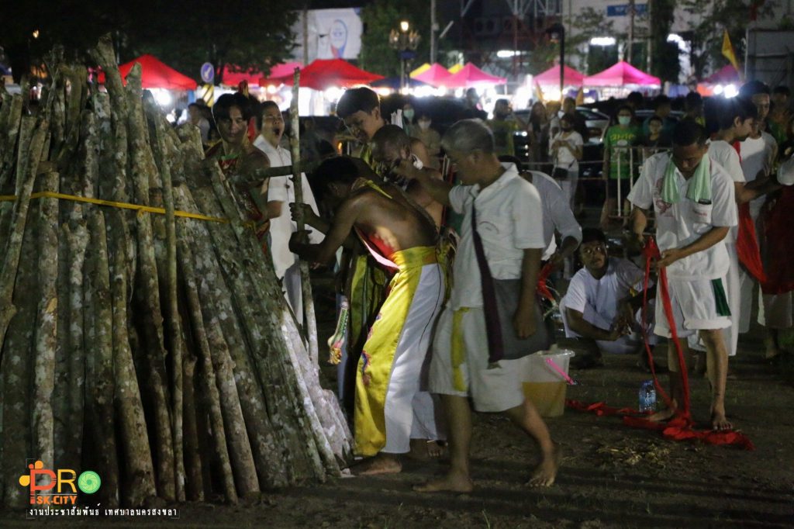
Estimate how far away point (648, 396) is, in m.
6.867
